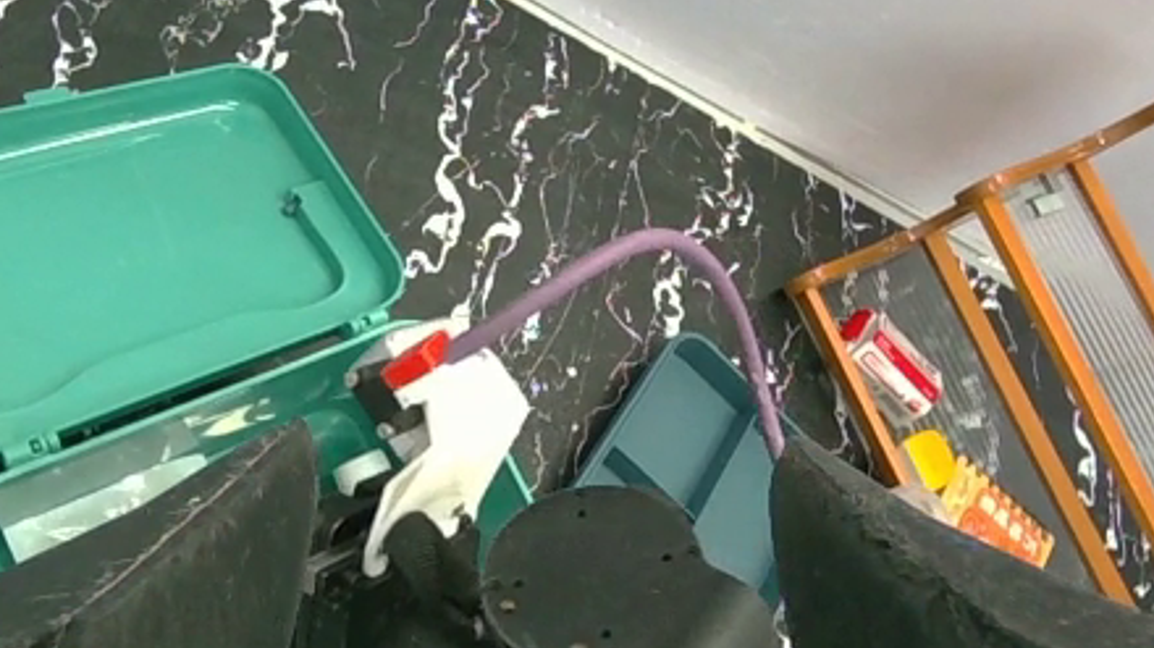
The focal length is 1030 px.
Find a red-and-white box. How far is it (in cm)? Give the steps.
Location: (903, 379)
Opposite edges: (857, 310), (926, 413)
Apparent size = √((926 − 857)² + (413 − 310)²) = 124 px
Real size ≈ 8.9 cm
Distance = focal length × real size ÷ apparent size = 1030 × 8.9 ÷ 124 = 73.9 cm
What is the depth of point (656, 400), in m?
0.674
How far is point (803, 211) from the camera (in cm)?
81.2
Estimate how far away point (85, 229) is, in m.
0.459
